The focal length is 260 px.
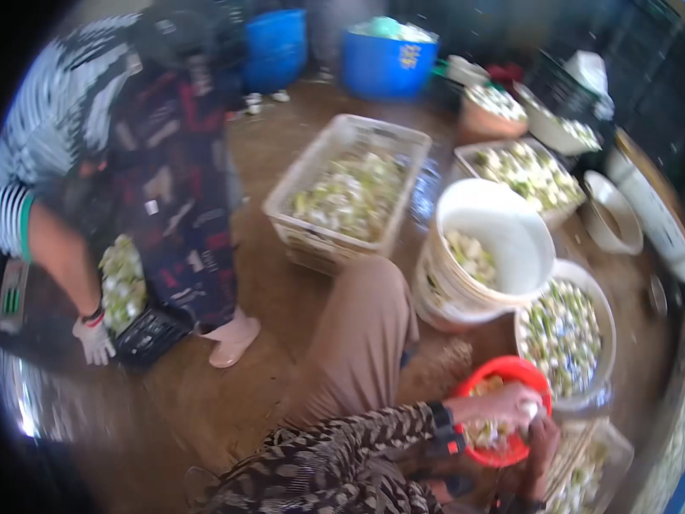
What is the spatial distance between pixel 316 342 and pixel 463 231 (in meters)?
0.589

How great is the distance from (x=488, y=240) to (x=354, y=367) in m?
0.594

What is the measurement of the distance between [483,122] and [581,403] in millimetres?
1163

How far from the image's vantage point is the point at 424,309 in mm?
720

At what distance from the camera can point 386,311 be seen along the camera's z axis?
1.257 ft

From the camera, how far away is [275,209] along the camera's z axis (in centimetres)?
72.6

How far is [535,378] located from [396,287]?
0.471m

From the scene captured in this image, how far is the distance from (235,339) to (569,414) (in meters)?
1.096

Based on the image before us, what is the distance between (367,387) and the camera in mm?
383

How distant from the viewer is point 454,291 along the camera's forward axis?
0.524m

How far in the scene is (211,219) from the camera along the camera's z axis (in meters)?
0.408

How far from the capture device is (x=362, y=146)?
3.135 feet

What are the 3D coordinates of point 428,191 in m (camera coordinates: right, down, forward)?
(0.364, -0.285, 1.064)

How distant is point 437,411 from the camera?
0.325 m

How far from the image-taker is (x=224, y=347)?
0.728 metres

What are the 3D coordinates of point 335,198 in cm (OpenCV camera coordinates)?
(-2.4, -18.0, 79.2)

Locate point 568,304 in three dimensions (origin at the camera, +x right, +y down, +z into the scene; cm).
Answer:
(81.6, 16.9, 68.0)

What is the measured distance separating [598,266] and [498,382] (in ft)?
3.387
